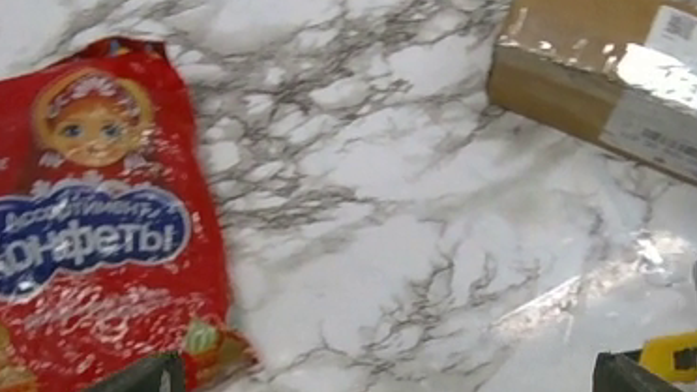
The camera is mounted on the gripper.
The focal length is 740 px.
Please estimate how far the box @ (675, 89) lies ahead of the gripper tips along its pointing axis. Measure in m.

about 0.277 metres

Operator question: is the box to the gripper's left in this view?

no

